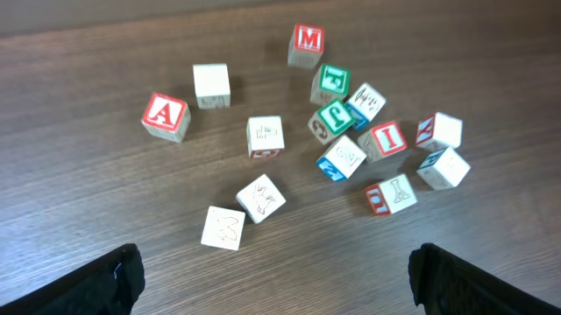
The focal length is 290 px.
1. Drag the pale red-edged cube at <382, 143> horizontally toward the nearest side edge of the frame. Which of its sides is at the back, left or right? Format: JSON
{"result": "left"}
2. Would turning the camera left reduce the error in centring the pale red-edged cube at <382, 143>? Format: JSON
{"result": "no"}
